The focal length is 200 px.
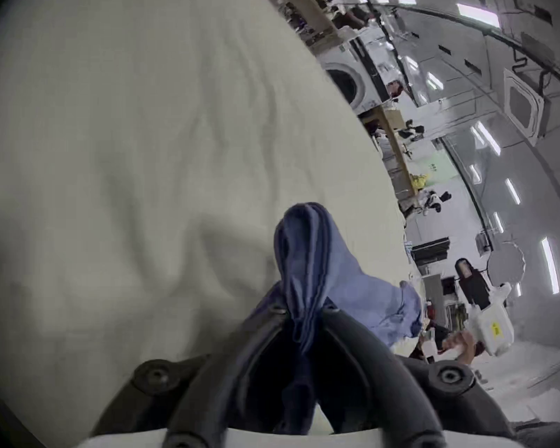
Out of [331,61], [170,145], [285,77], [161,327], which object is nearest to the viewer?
[161,327]

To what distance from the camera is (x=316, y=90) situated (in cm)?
44.1

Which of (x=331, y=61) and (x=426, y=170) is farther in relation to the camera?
(x=426, y=170)

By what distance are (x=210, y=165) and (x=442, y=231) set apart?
5.769 metres

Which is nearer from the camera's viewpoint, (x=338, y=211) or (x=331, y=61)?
(x=338, y=211)

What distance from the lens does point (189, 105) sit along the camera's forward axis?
127 millimetres

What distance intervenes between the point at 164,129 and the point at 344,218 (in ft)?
0.937

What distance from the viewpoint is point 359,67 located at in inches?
39.33

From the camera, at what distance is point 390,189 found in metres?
1.087

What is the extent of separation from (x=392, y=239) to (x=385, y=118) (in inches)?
48.54

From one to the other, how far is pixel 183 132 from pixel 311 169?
0.617 feet

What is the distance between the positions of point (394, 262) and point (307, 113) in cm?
54.8

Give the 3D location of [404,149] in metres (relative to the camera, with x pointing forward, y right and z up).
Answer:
(3.795, 2.887, 1.717)

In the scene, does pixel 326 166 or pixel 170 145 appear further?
pixel 326 166

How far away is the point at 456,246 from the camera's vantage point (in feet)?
13.258

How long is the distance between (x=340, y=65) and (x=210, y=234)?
147.4cm

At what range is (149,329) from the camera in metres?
0.080

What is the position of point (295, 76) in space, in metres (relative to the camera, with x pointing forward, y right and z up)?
(0.345, 0.026, 0.312)

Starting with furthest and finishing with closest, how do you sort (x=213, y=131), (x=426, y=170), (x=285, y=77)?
1. (x=426, y=170)
2. (x=285, y=77)
3. (x=213, y=131)

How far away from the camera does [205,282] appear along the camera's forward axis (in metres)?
0.114

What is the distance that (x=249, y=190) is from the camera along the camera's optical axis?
16.4 centimetres

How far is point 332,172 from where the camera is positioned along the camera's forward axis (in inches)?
13.16

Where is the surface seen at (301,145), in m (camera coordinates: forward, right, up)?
(0.264, 0.029, 0.110)
